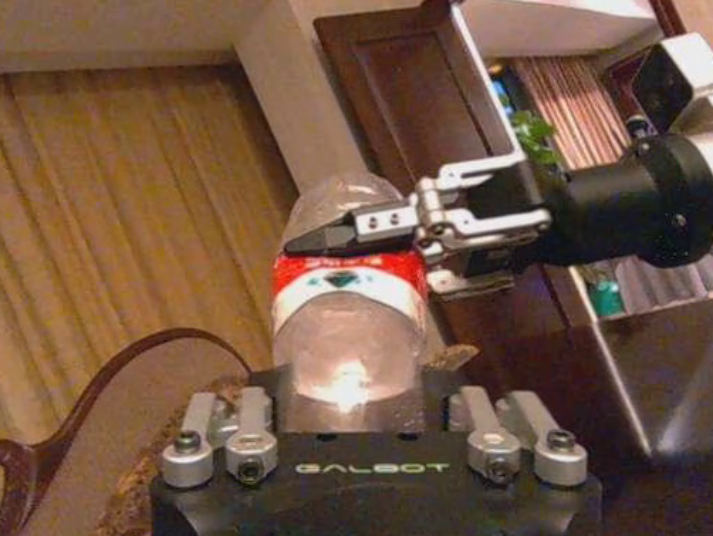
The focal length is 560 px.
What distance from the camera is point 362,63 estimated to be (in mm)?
2341

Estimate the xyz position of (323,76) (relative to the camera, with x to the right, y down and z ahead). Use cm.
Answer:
(-14.4, -82.1, 236.5)

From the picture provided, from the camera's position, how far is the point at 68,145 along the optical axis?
2370 mm

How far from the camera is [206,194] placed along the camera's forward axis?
2.788 metres

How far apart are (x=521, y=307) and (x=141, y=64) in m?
2.117

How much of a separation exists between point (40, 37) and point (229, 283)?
1.316 metres

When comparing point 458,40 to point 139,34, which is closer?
point 139,34

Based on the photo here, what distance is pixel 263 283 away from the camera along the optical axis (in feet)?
9.160

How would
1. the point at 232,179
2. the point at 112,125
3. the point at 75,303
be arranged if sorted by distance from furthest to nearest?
the point at 232,179
the point at 112,125
the point at 75,303

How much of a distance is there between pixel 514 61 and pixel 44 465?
3.078 meters

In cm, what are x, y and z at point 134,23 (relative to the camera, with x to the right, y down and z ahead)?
(-90.6, -99.6, 219.8)

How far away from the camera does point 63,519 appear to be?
1462 mm

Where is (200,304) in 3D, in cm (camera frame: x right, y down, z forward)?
(-73.0, 17.2, 259.2)

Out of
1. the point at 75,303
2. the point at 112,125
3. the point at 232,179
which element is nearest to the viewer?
the point at 75,303

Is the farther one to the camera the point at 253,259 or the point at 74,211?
the point at 253,259

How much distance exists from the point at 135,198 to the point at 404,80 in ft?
4.351

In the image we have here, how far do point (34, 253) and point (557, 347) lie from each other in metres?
1.988

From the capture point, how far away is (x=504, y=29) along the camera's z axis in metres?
2.961

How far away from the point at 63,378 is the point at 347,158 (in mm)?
1442

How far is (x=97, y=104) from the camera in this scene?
2.523 metres

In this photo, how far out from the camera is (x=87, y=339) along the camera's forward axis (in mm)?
2195

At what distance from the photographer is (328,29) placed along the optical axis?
2.265m

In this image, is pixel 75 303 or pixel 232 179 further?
pixel 232 179
